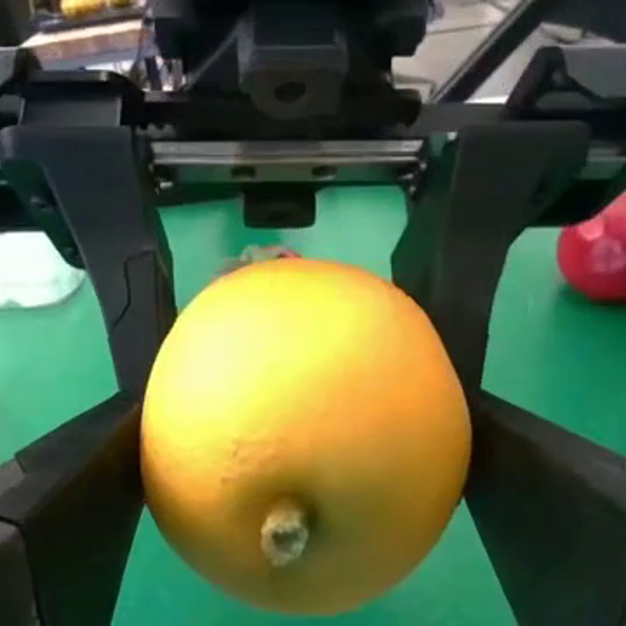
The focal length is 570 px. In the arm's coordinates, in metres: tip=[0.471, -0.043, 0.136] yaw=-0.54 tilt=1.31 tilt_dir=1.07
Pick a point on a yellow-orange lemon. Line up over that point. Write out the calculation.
Yellow-orange lemon: at (305, 437)
Spot straight below the gripper: (308, 416)
Offset right in the image ≈ 0.000 m
Offset up in the image ≈ -0.026 m
Image right, in the arm's axes = (cos(yaw), sin(yaw)) = (cos(-0.54), sin(-0.54)) = (0.858, -0.514)
Image up, in the arm's axes = (-sin(yaw), cos(yaw)) = (0.514, 0.858)
Move = offset right × image right + offset up × image up = 0.000 × (0.858, -0.514) + (-0.026) × (0.514, 0.858) = (-0.013, -0.022) m
Goal = tip + move = (0.471, -0.043) + (-0.013, -0.022) = (0.458, -0.065) m
Length of the move = √((-0.013)² + (-0.022)²) = 0.026 m
Lined up before moving (within 0.02 m)? 0.026 ≥ 0.02, so no
